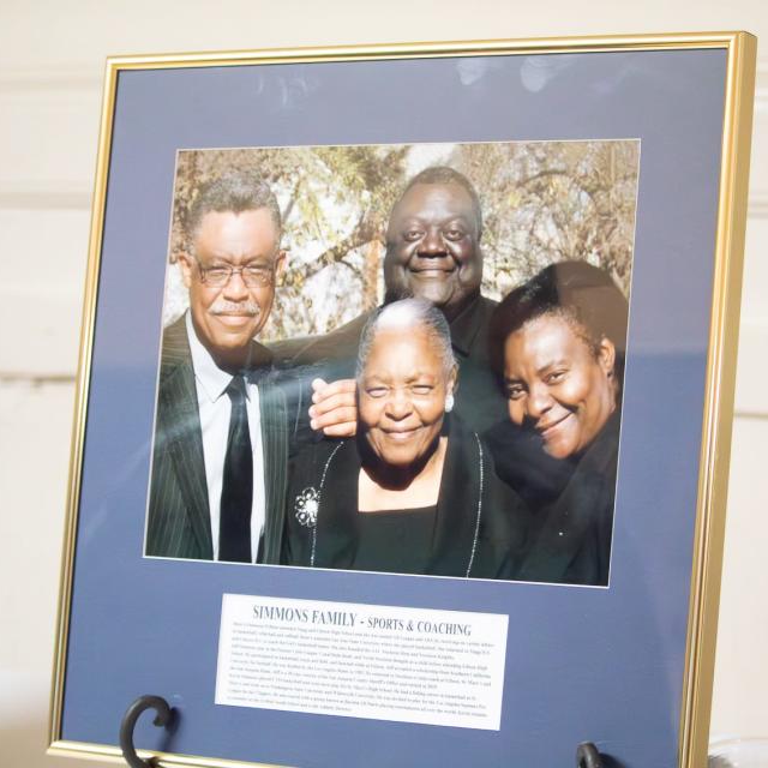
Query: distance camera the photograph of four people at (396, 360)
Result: I'd estimate 78.5 cm.
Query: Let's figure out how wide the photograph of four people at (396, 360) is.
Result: Around 23.5 cm, I'd say.
